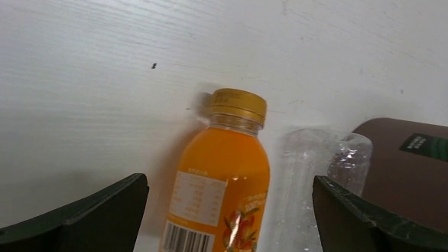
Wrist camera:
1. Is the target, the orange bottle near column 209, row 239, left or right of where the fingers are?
left
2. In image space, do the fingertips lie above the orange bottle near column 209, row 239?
yes
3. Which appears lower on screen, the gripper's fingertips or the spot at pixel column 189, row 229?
the spot at pixel column 189, row 229
